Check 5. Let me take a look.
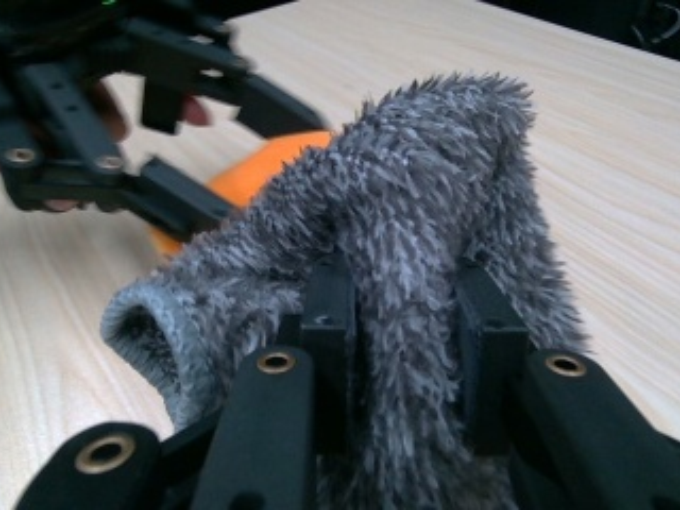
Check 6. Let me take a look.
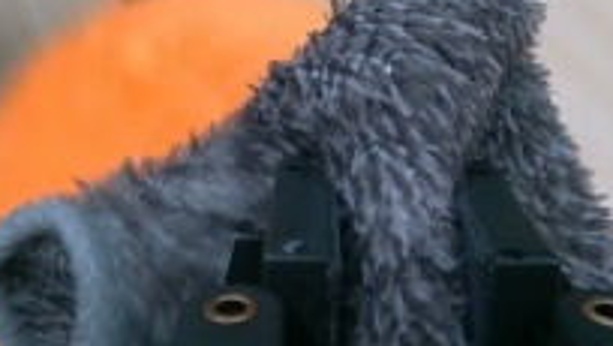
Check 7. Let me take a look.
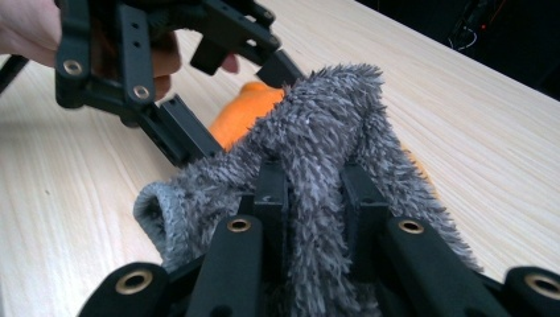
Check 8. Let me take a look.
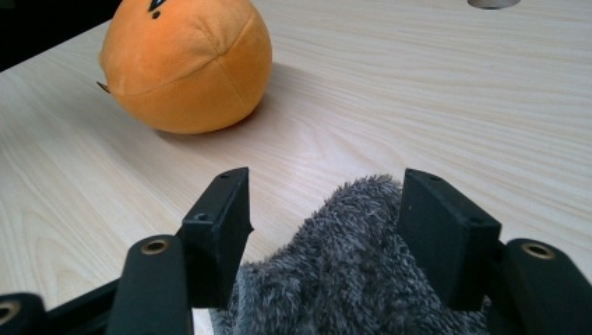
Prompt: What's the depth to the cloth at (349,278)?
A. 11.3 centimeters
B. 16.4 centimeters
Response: A

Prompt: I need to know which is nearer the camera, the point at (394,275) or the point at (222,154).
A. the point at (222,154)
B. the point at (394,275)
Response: B

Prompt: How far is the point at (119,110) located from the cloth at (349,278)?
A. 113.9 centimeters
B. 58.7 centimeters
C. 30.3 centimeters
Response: C

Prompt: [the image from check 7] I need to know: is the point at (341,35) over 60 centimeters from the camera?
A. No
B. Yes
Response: A

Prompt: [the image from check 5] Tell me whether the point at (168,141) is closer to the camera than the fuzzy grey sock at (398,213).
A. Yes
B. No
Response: B

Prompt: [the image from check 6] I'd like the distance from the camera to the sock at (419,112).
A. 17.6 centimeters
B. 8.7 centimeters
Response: B

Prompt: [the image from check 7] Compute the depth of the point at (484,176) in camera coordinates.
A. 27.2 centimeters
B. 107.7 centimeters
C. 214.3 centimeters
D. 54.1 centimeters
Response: A

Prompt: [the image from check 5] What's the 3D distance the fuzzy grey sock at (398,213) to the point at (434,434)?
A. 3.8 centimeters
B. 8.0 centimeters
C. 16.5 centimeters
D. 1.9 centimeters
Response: A

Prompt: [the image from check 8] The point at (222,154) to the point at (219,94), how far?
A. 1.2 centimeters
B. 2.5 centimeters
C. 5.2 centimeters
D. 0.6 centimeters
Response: C

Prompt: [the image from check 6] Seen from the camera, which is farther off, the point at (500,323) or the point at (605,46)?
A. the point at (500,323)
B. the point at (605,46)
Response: B

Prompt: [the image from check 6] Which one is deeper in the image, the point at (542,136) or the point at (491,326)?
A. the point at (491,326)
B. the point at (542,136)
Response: B

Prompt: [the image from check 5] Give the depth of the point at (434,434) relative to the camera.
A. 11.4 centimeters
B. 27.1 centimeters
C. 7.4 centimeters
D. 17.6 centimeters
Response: C

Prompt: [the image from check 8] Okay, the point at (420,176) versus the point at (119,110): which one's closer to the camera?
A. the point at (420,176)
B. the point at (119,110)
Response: A

